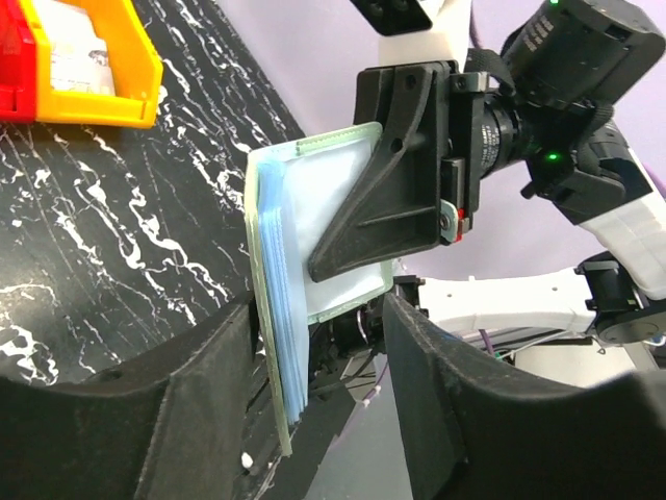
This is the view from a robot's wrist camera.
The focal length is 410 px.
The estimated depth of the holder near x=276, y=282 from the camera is 13.4 cm.
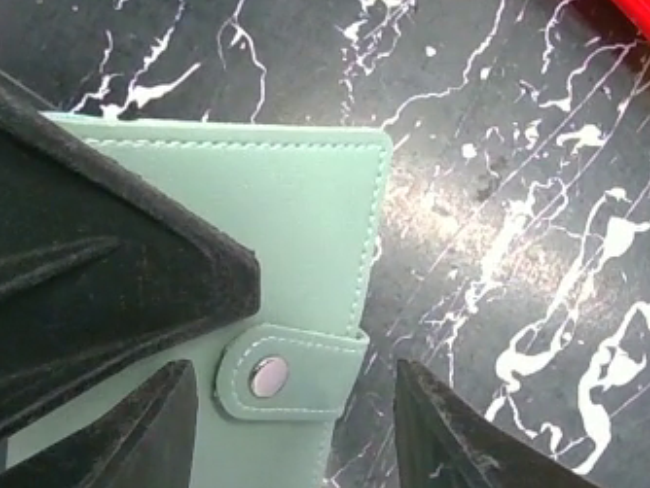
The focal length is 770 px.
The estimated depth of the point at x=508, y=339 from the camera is 35.5 cm.
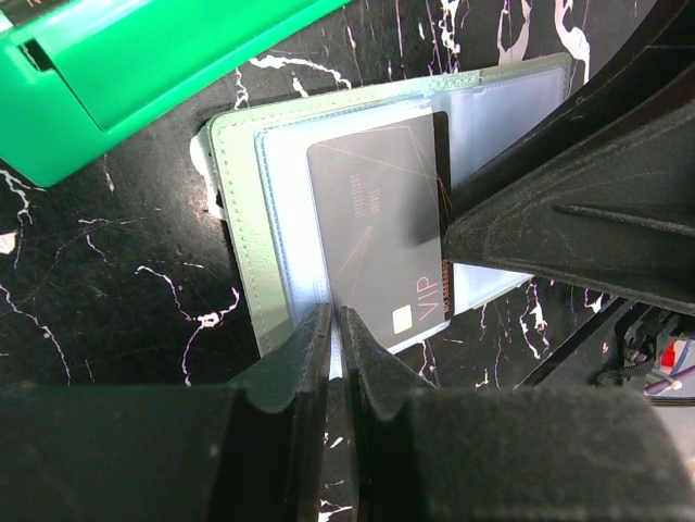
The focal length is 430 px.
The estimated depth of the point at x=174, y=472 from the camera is 3.2 cm.
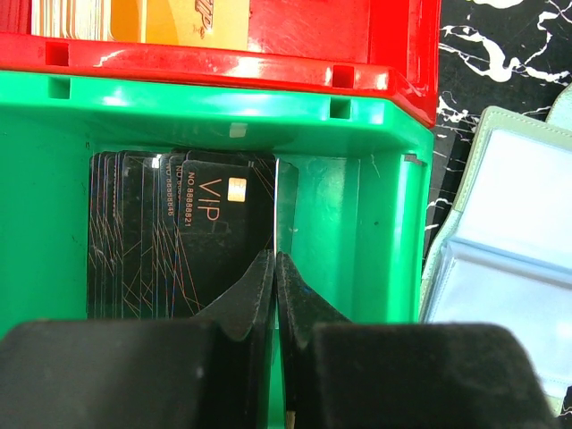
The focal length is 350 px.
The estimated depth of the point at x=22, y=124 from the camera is 12.8 cm.
